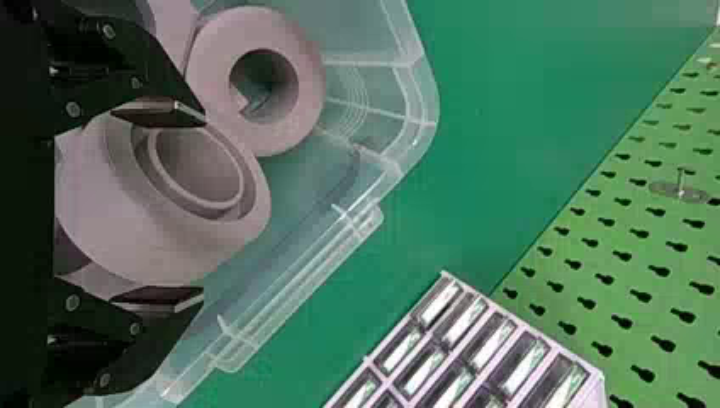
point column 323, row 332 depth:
0.445m.
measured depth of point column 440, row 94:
0.423m.
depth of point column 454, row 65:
0.419m.
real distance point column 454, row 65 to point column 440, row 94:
0.036m.
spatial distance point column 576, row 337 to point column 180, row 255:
0.560m.
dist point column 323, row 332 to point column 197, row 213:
0.304m.
